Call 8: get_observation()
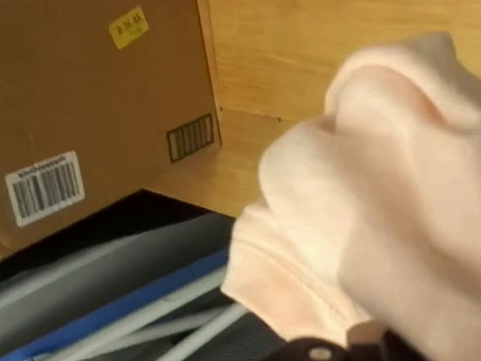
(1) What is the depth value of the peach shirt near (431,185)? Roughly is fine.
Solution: 0.14 metres
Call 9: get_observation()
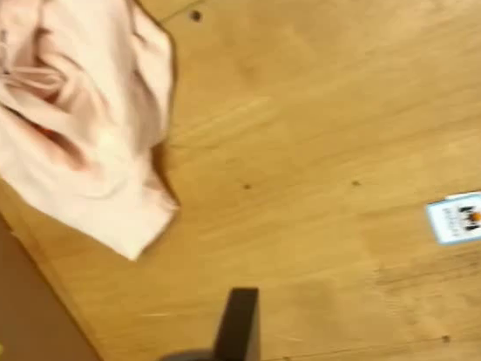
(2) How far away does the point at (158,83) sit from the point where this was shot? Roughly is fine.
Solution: 0.50 metres
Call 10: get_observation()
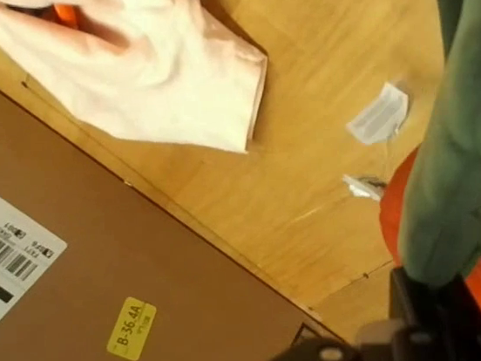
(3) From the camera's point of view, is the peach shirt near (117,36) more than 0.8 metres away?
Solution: No
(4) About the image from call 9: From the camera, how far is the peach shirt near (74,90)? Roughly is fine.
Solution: 0.49 metres
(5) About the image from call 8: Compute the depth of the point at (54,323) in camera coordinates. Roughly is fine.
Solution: 1.54 metres
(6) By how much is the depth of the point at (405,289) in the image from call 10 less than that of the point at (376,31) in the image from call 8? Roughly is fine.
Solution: 0.47 metres
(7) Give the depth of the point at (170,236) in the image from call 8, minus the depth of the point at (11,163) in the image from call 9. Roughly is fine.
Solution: 1.11 metres
